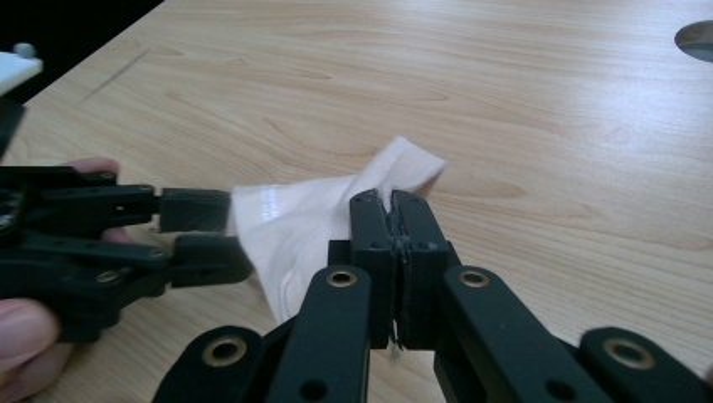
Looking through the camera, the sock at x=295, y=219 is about 0.160 m away.
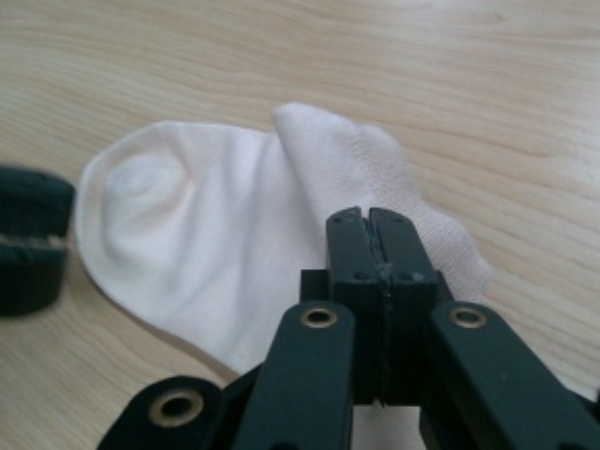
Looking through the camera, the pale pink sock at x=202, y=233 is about 0.171 m away.
